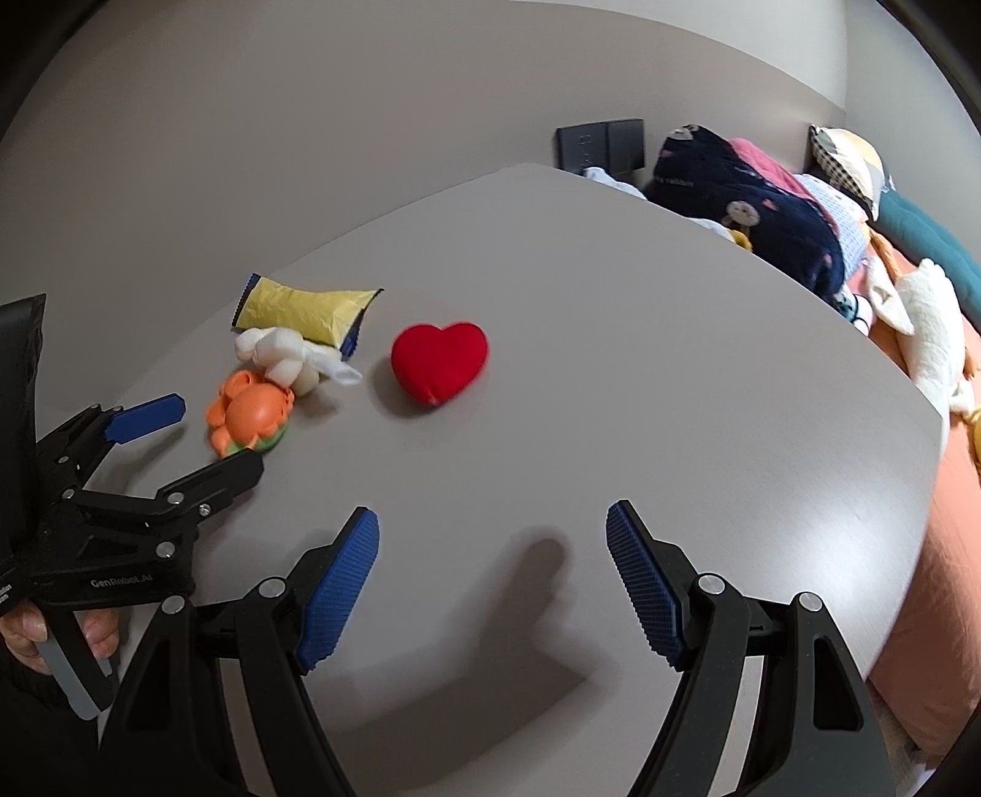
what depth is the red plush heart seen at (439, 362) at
It's roughly 16.9 cm from the lens.
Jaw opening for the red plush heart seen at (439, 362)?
That'd be about 4.5 cm.
